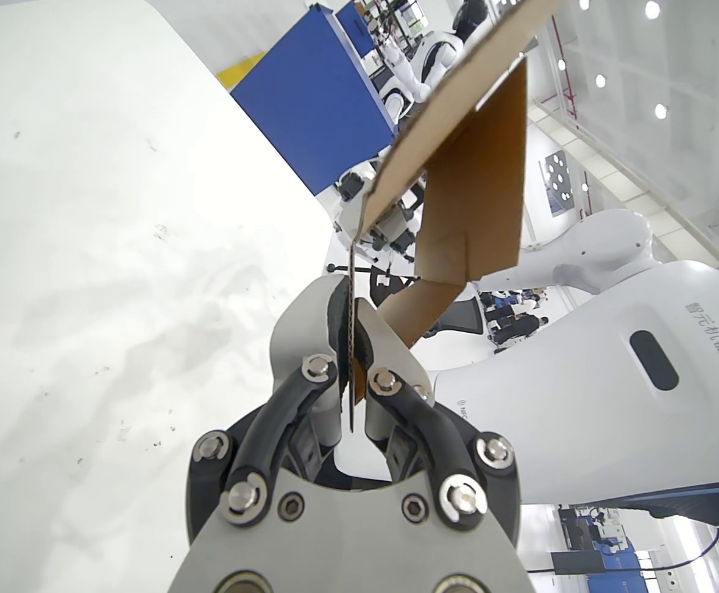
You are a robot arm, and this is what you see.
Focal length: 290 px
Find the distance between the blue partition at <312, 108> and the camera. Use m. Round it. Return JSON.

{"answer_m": 1.36}

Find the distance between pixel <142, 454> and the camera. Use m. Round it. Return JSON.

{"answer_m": 0.27}

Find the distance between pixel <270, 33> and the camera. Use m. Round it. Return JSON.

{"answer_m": 2.65}

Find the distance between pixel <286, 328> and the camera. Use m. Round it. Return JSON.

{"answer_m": 0.10}

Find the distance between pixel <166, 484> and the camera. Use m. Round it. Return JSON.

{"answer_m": 0.27}

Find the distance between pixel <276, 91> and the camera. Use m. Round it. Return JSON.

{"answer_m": 1.33}

